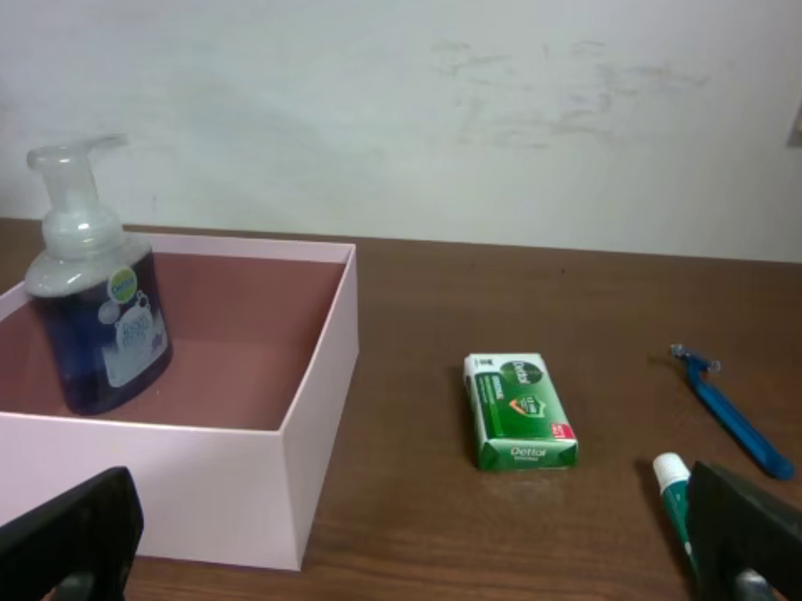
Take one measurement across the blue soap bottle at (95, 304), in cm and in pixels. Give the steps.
Real span ~ 17.1 cm
Edges: (63, 145), (117, 407)
Span in pixels = sqrt((117 - 63)**2 + (407 - 145)**2) = 268 px
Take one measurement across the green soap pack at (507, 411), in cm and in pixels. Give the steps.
Real span ~ 5.3 cm
Edges: (475, 417), (558, 404)
Span in pixels = sqrt((558 - 475)**2 + (417 - 404)**2) = 84 px
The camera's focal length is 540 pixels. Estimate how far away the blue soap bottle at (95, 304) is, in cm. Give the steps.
Distance = focal length * real span / span in pixels = 540 * 17.1 / 268 = 34.5 cm
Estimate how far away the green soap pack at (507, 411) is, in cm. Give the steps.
Distance = focal length * real span / span in pixels = 540 * 5.3 / 84 = 34.1 cm
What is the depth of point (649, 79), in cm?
52.6
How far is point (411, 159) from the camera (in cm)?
58.8
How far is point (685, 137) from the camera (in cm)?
54.9
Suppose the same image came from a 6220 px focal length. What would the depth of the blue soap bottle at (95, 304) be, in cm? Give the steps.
Distance = focal length * real span / span in pixels = 6220 * 17.1 / 268 = 396.9 cm
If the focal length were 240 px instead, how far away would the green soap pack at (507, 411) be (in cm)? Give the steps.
Distance = focal length * real span / span in pixels = 240 * 5.3 / 84 = 15.1 cm
